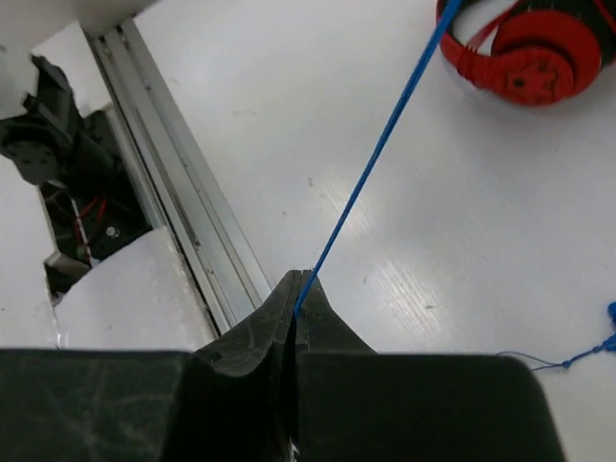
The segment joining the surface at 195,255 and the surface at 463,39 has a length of 13.9 inches.
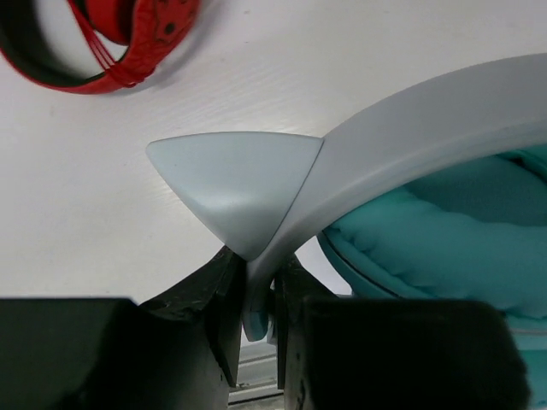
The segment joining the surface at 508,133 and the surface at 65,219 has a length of 14.6 inches.
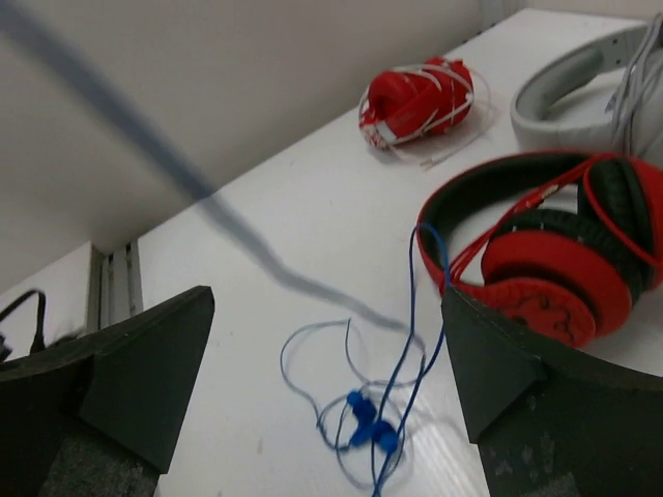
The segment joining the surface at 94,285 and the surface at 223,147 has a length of 10.4 inches.
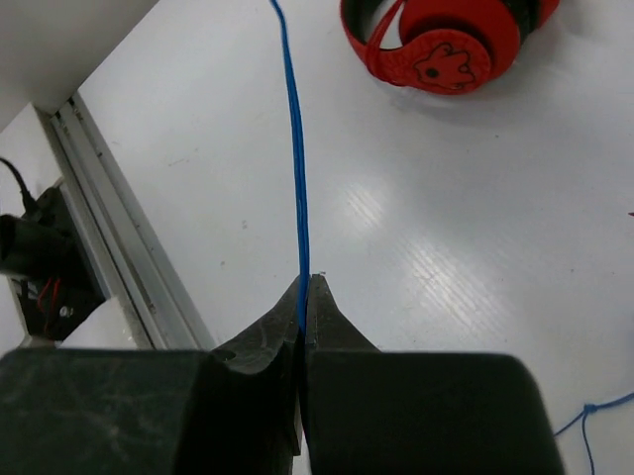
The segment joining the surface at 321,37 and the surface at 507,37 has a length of 8.0 inches.
